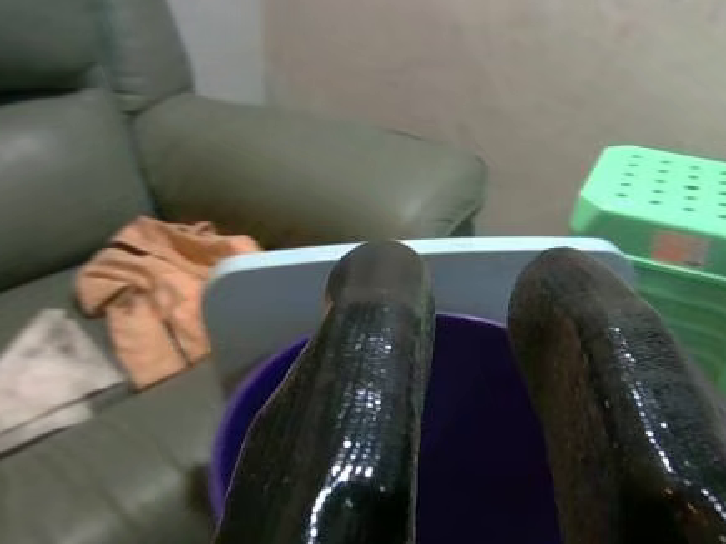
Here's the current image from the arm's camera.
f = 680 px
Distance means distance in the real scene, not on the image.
distance between the point at <683, 263> and the point at <263, 228> - 53.4 centimeters
distance between the point at <37, 47> and the point at <174, 496> - 65.8 centimeters
distance between the point at <508, 12> and the point at <675, 34> - 29.1 centimeters
the point at <675, 34> depth value - 94.0 centimeters
the point at <37, 47> distance from viewpoint - 93.9 centimeters
depth reading for the point at <202, 225> - 96.5 centimeters
the point at <174, 496> vs the point at <263, 228> closest - The point at <174, 496>
the point at <683, 263>/the point at <508, 12> farther from lens - The point at <508, 12>
